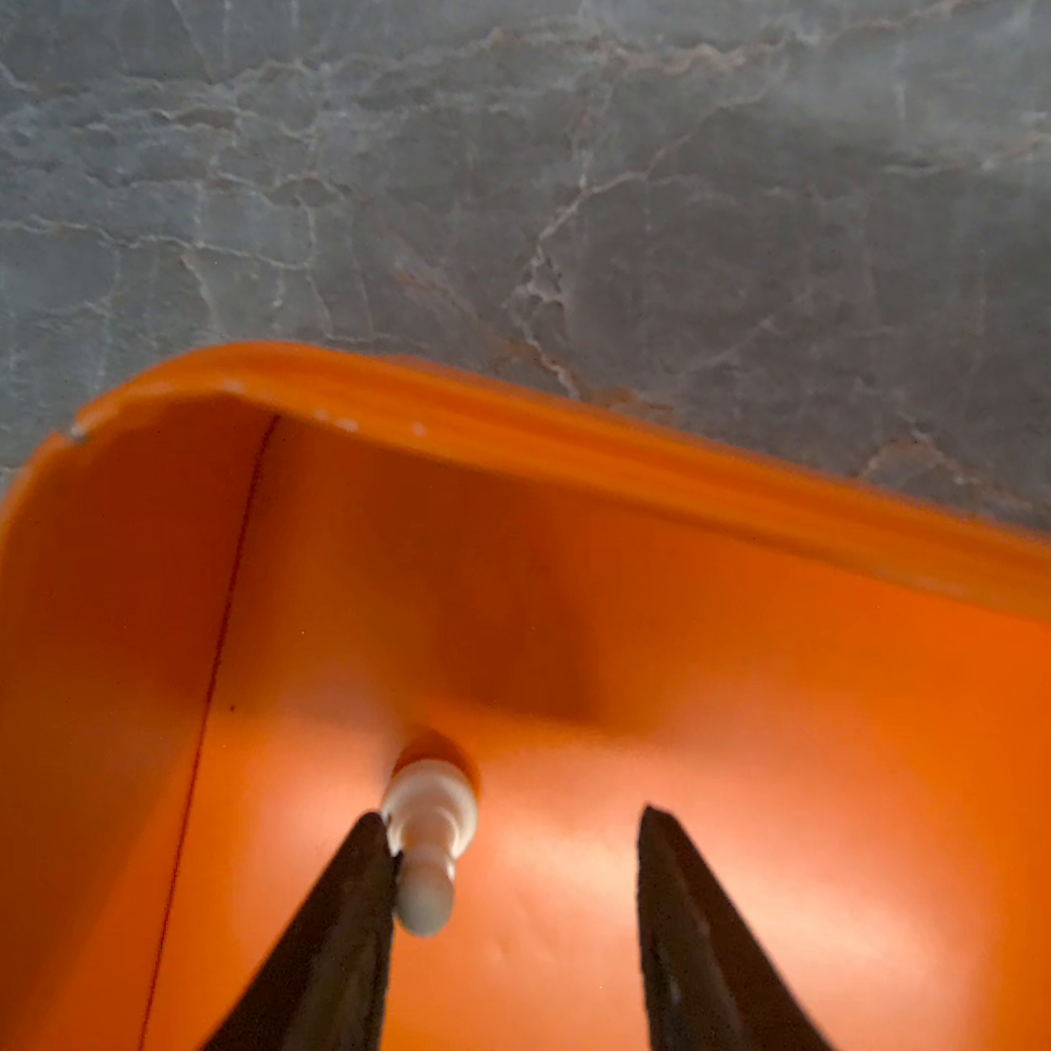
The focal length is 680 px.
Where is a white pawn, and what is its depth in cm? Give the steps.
Pixel: (427, 847)
Edge pixels: (421, 758), (446, 923)
Size in the image = sqrt((446 - 421)**2 + (923 - 758)**2) = 167 px
True size ~ 2.4 cm
Depth = focal length * true size / size in the image = 680 * 2.4 / 167 = 9.8 cm
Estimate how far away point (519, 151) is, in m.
0.10
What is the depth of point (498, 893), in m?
0.12
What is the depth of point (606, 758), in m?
0.11
